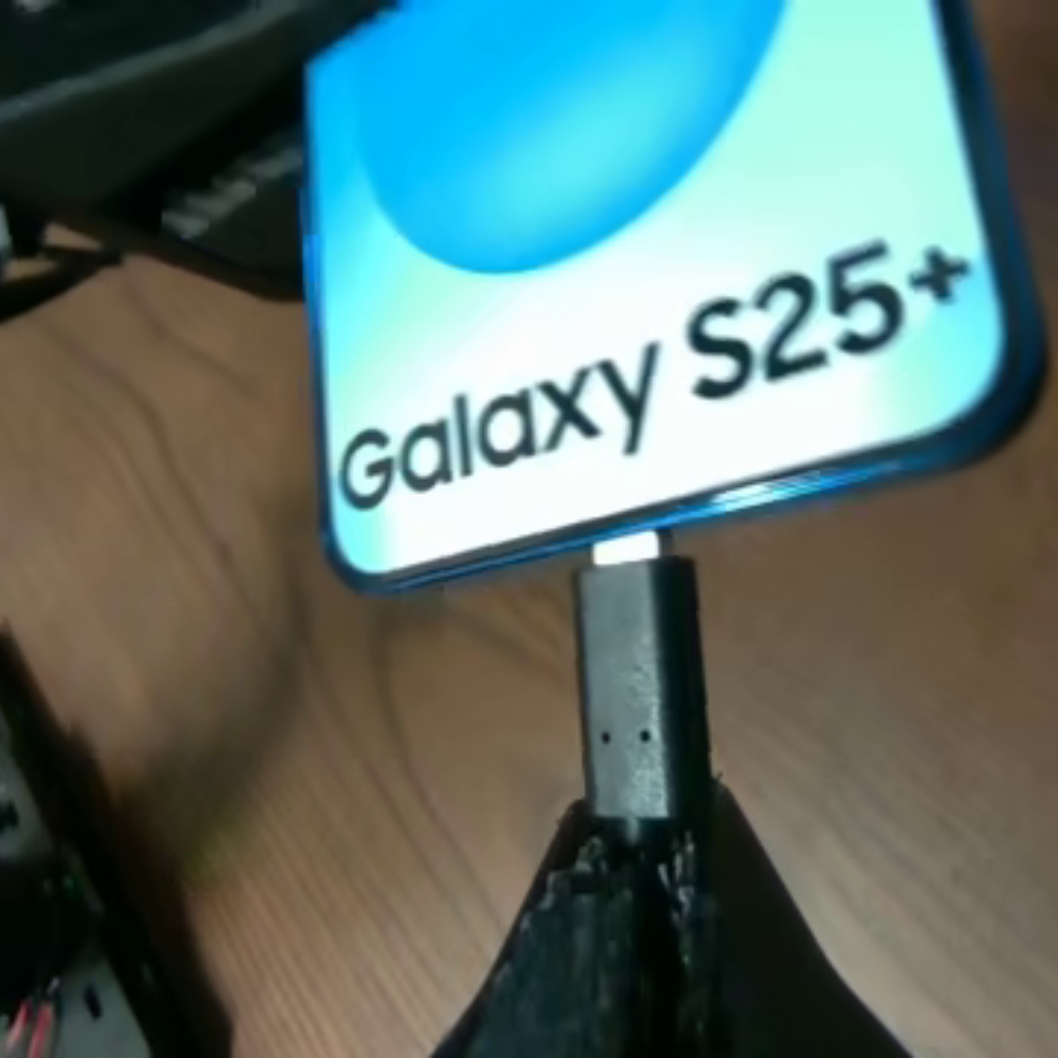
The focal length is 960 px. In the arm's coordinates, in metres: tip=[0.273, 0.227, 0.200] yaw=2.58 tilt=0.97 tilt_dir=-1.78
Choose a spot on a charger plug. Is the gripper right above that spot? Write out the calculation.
Charger plug: at (639, 700)
Going straight down, the gripper lands at: (965, 951)
Error right in the picture ≈ 0.009 m (measured in the arm's xy plane; from this camera angle, the point appears left of the landing spot)
Error up in the picture ≈ 0.014 m
Picture right, in the arm's axes = (cos(yaw), sin(yaw)) = (cos(2.58), sin(2.58)) = (-0.846, 0.533)
Picture up, in the arm's axes = (-sin(yaw), cos(yaw)) = (-0.533, -0.846)
Move = error right · picture right + error up · picture up = 0.009 · (-0.846, 0.533) + 0.014 · (-0.533, -0.846) = (-0.015, -0.007) m
New position = tip + move = (0.273, 0.227) + (-0.015, -0.007) = (0.258, 0.220) m
Length of the move = √((-0.015)² + (-0.007)²) = 0.017 m
Lined up (within 0.02 m)? 0.017 < 0.02, so yes
